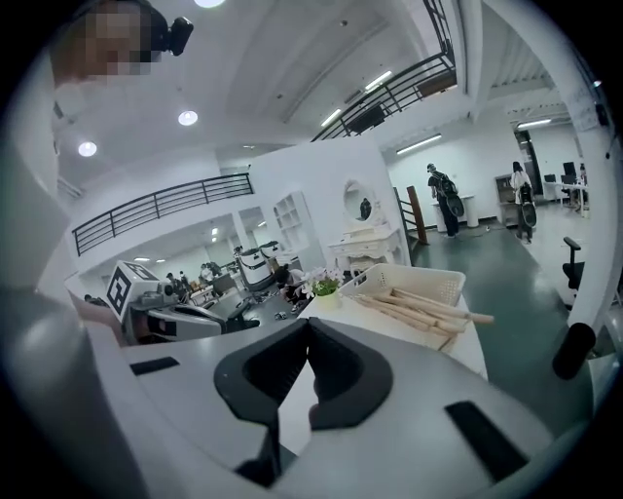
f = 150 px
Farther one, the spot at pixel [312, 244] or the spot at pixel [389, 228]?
the spot at pixel [312, 244]

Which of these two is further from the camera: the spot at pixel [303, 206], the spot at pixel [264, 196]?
the spot at pixel [264, 196]

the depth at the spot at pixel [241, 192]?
4.57 m

